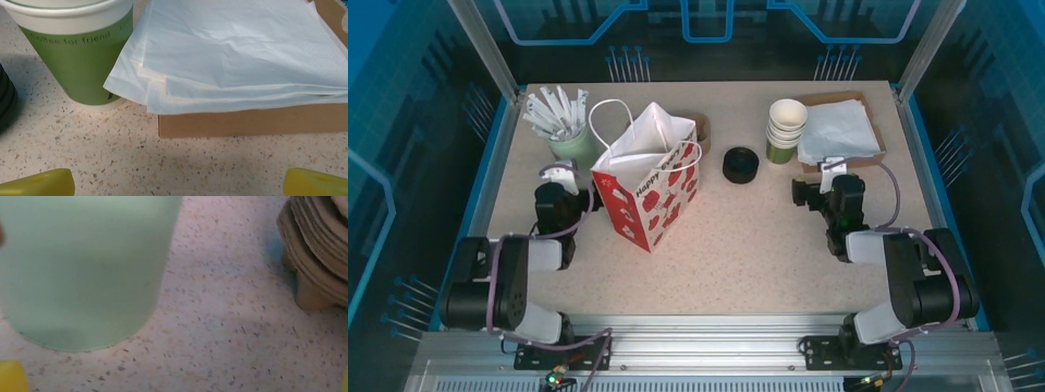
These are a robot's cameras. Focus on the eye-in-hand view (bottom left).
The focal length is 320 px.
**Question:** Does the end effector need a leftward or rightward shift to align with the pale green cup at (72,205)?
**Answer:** Left

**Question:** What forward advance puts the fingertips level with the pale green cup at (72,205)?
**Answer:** Approximately 4.0 centimeters

